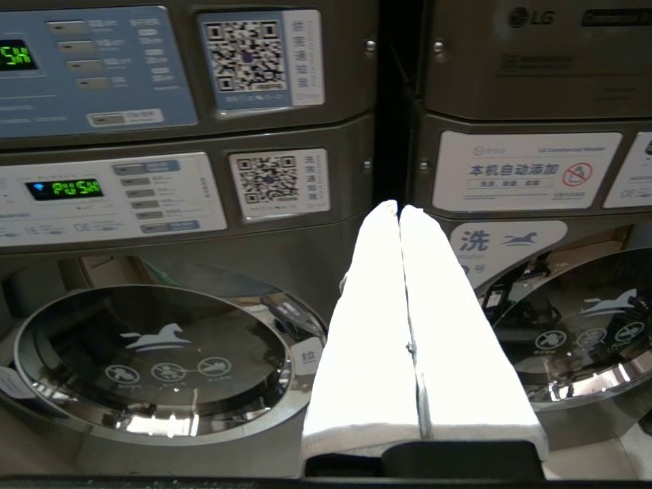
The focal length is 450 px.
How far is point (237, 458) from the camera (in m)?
1.032
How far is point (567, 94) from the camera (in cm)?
44.5
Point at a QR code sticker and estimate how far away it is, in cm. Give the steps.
Position in the image: (244, 41)
Edge pixels: (212, 58), (283, 53)
Span in pixels = sqrt((283 - 212)^2 + (58 - 53)^2) = 71 px
True span ≈ 6.4 cm
Depth = focal length * true span / span in pixels = 450 * 6.4 / 71 = 40.6 cm
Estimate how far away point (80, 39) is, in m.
0.363
